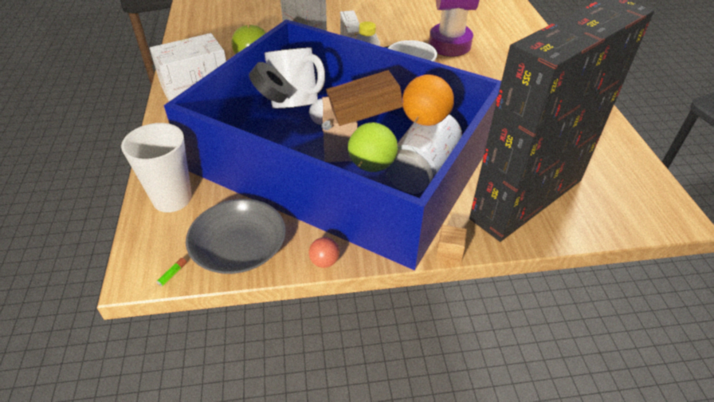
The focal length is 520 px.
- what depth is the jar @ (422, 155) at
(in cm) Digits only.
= 73.6
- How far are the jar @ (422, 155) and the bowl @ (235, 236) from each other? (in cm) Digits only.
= 28.4
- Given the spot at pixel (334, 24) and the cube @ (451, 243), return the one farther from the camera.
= spot at pixel (334, 24)
